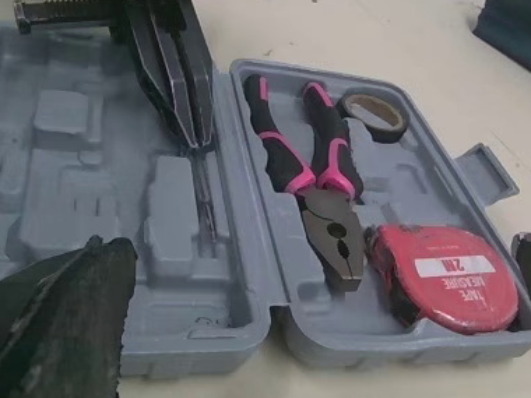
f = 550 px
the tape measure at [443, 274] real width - 0.059m
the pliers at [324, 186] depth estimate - 0.266m
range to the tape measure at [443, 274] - 0.233m
